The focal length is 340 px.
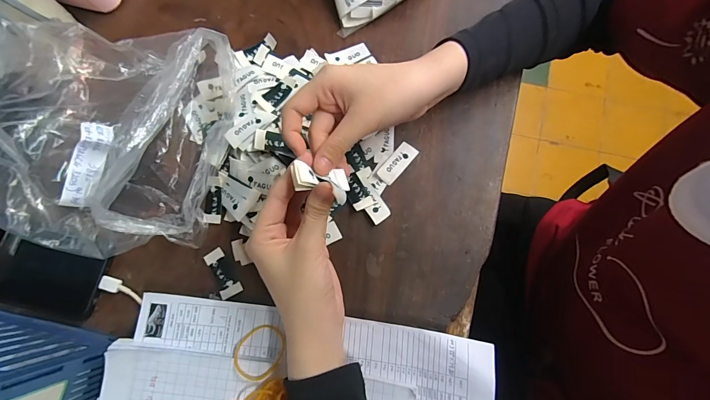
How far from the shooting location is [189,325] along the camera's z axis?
0.933 feet

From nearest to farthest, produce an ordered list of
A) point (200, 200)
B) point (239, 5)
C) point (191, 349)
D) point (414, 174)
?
point (191, 349) < point (200, 200) < point (414, 174) < point (239, 5)

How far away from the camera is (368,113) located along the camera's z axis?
0.255m

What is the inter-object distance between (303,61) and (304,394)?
1.036 feet

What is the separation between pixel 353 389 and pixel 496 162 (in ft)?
0.812

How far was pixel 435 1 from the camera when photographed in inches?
14.74

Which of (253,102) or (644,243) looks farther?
(253,102)

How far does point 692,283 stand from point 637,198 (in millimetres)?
81

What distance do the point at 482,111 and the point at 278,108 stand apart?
21.0 centimetres

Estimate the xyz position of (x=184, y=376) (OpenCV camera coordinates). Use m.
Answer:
(-0.139, 0.143, 0.270)

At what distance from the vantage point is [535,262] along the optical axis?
446mm

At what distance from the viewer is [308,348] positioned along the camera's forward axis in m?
0.238

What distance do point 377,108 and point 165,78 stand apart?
0.644 feet

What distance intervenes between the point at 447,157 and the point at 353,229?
121 millimetres

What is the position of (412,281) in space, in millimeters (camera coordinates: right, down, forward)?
(55, 78, 318)

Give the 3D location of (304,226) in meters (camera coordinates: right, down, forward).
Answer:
(-0.037, 0.020, 0.248)

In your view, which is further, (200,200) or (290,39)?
(290,39)

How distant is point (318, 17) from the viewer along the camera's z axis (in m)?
0.378

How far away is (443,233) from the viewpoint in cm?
32.7

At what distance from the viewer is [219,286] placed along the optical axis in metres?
0.316

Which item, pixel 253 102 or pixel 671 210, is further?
pixel 253 102

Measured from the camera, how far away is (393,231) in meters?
0.327

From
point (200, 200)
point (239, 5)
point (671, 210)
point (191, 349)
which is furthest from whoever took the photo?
point (239, 5)
